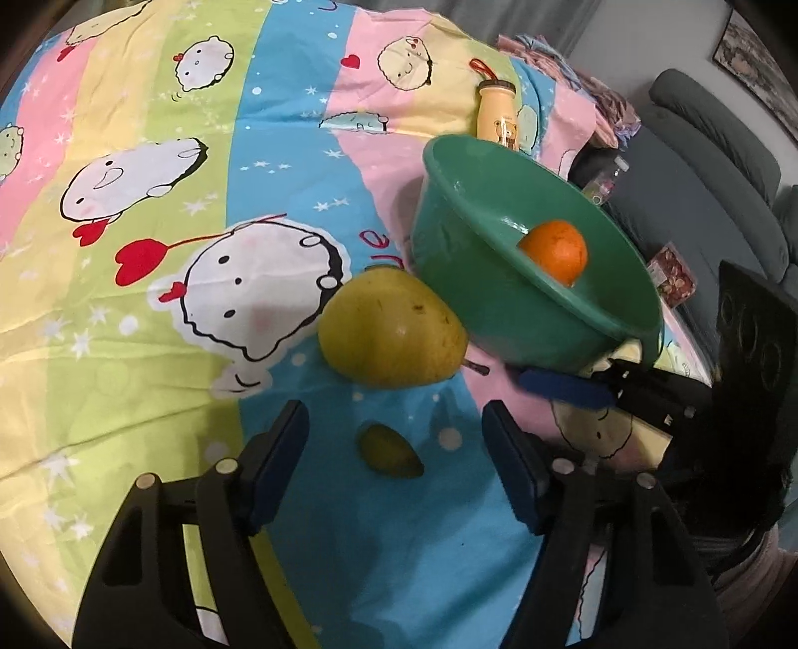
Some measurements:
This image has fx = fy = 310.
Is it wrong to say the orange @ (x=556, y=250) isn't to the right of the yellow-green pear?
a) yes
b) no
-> a)
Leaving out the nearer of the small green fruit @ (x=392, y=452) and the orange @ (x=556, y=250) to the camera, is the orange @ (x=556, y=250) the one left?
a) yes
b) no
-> a)
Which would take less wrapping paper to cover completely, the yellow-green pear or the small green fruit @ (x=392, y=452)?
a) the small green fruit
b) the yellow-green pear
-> a)
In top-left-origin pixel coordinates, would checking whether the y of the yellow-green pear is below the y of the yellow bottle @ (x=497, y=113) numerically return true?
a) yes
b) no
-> b)
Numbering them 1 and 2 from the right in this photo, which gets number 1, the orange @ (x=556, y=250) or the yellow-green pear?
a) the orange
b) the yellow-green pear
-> a)
